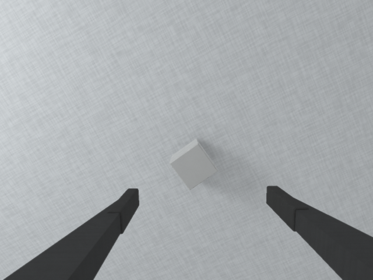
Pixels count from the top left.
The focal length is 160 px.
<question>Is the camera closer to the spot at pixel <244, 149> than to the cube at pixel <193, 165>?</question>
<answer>No.</answer>
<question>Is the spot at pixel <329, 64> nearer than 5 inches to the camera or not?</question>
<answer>No.</answer>
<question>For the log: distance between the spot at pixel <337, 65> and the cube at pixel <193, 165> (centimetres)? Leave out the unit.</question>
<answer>23.6</answer>
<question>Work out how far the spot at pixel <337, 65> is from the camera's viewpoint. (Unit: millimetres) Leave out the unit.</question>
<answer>222</answer>
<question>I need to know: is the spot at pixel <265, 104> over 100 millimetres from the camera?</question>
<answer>Yes.</answer>
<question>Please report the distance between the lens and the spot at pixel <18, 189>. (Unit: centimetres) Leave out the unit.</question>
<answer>25.1</answer>
